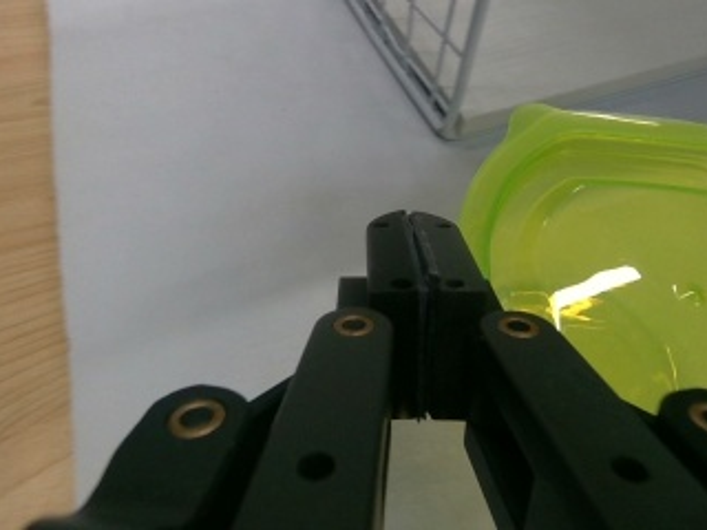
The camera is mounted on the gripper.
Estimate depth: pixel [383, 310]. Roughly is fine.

It's 0.09 m away.

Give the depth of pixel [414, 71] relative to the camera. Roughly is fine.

Depth: 0.20 m.

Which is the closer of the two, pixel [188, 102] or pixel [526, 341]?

pixel [526, 341]

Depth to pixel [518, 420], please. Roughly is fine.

Close to 0.06 m.

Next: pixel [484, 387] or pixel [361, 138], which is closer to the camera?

Pixel [484, 387] is closer.

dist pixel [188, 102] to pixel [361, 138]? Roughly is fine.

It's about 0.07 m.

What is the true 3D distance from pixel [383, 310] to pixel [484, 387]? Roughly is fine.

The distance is about 0.02 m.

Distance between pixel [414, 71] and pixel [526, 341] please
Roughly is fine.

roughly 0.16 m

